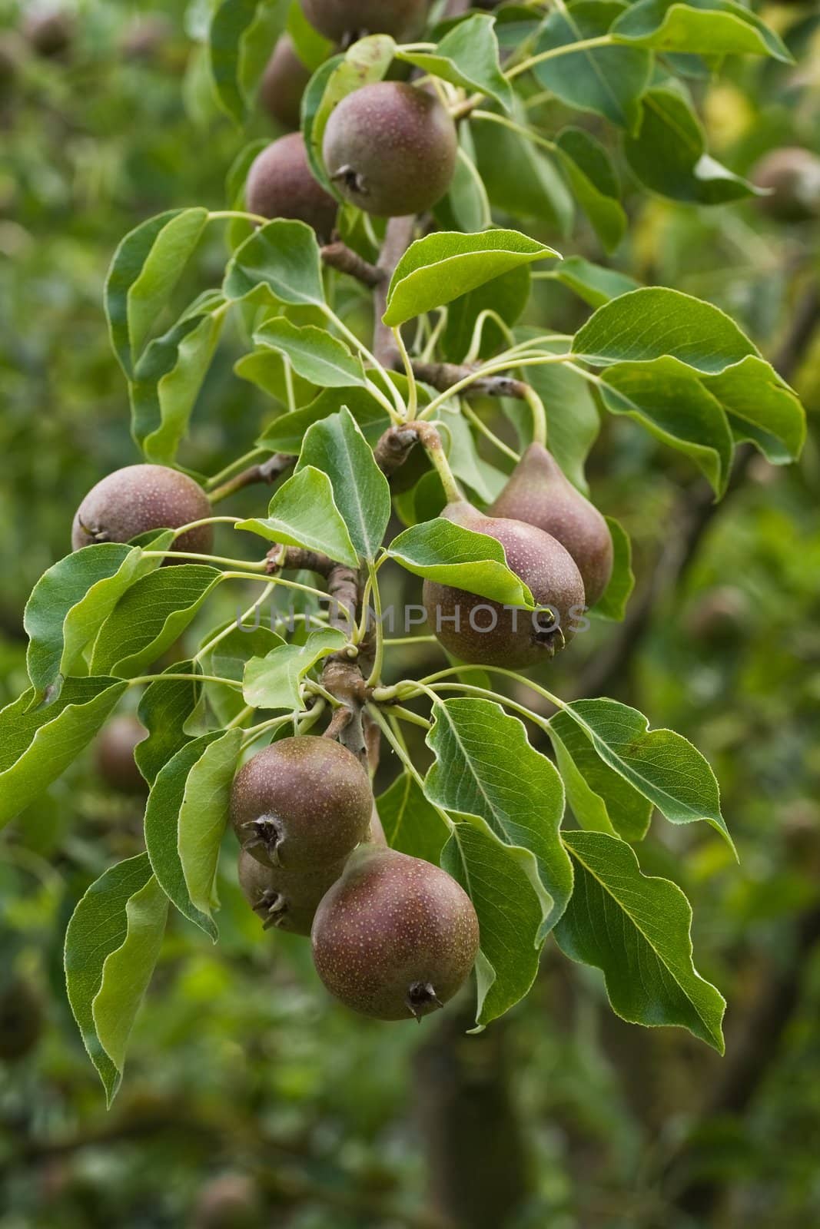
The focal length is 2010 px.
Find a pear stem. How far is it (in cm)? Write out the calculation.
Position in the image: (439, 461)
Endpoints: (422, 423), (457, 503)
Apparent span = √((457 − 422)² + (503 − 423)²) = 87 px
True span ≈ 2.3 cm
Depth = focal length × true span ÷ apparent span = 2010 × 2.3 ÷ 87 = 53.1 cm
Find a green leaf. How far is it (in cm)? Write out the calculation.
Position in the image: (128, 964)
Endpoints: (108, 1104), (128, 858)
Apparent span = √((128 − 108)² + (1104 − 858)²) = 247 px
True span ≈ 6.3 cm
Depth = focal length × true span ÷ apparent span = 2010 × 6.3 ÷ 247 = 51.3 cm
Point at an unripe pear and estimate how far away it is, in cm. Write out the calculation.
Position in the image: (393, 935)
Endpoints: (377, 847), (408, 1018)
Apparent span = √((408 − 377)² + (1018 − 847)²) = 174 px
True span ≈ 4.1 cm
Depth = focal length × true span ÷ apparent span = 2010 × 4.1 ÷ 174 = 47.4 cm
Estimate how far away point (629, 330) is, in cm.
55.8
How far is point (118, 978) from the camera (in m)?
0.50
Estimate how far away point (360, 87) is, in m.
0.58
